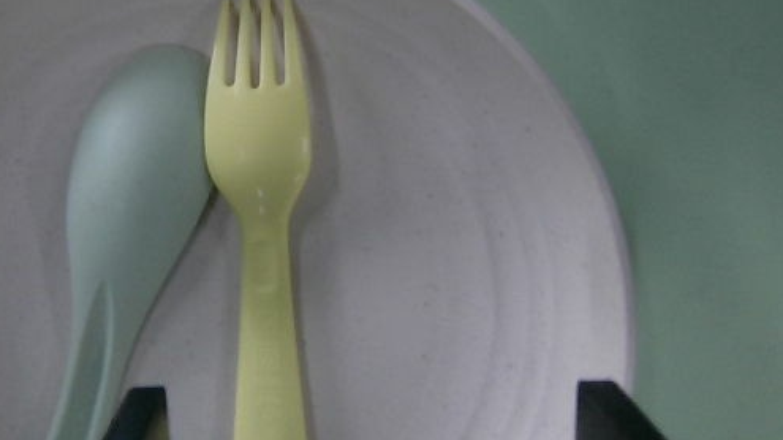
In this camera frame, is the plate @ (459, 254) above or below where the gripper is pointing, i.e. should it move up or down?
up
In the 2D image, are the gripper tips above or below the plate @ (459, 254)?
below
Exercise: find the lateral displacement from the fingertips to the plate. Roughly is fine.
26 mm right
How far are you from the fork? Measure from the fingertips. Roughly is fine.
approximately 73 mm
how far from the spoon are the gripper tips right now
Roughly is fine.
approximately 74 mm
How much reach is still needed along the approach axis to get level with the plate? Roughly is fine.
approximately 34 mm
